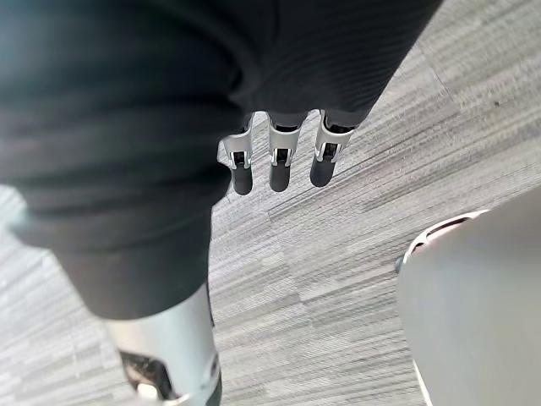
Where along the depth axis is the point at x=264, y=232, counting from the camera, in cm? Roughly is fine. About 64 centimetres.
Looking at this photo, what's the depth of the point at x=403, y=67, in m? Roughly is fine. About 0.55 metres.
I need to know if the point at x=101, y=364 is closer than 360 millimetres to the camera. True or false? False.
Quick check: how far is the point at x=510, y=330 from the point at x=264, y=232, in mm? About 537 millimetres.
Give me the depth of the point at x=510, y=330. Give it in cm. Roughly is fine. About 12 centimetres.
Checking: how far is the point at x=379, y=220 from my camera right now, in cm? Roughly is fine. About 54 centimetres.
